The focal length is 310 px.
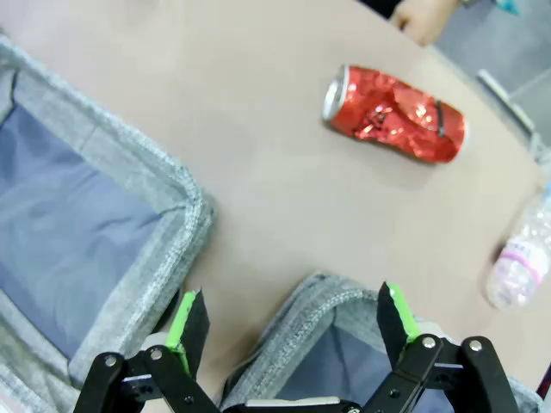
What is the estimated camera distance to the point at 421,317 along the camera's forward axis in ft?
0.85

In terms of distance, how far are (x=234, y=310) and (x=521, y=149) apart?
376 millimetres

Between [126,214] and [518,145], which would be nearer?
[126,214]

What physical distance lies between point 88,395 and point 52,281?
20.3 centimetres

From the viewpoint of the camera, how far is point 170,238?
0.761ft

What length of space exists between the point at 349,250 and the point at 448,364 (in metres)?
0.18

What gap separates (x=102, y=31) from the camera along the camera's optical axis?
25.8 cm

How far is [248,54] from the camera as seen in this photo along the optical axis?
271 millimetres

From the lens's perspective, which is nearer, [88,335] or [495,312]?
[88,335]

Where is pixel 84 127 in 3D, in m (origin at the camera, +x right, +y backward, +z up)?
(-0.165, -0.231, 0.074)

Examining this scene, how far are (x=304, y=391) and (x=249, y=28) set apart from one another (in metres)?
0.34

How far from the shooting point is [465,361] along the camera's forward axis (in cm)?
8.0

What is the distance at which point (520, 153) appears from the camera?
11.73 inches

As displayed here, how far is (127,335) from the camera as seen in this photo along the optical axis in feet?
0.52

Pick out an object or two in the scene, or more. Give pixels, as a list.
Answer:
- small pink-labelled clear bottle (521, 262)

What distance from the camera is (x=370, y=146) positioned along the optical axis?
273 millimetres

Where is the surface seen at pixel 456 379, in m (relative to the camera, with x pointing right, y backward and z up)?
(0.060, -0.082, -0.055)

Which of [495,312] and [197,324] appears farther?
[495,312]
